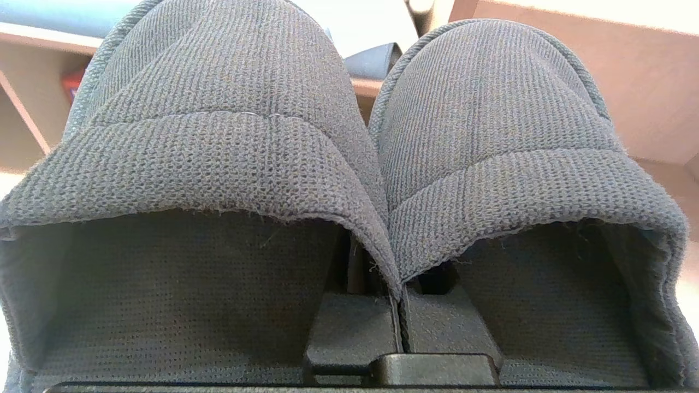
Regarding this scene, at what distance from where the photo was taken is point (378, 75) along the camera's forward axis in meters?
0.609

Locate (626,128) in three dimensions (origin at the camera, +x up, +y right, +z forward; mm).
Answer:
(244, 969, 1237)

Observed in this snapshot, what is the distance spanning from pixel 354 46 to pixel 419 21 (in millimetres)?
132

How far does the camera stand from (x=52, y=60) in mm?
741

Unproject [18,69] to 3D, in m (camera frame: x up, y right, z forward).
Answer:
(0.248, -0.643, 0.675)

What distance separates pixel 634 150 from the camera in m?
1.300

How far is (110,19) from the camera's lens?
57.5 cm

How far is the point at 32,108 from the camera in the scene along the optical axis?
720mm

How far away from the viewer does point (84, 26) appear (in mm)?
597

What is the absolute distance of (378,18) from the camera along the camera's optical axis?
567 millimetres

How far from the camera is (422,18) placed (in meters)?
0.619
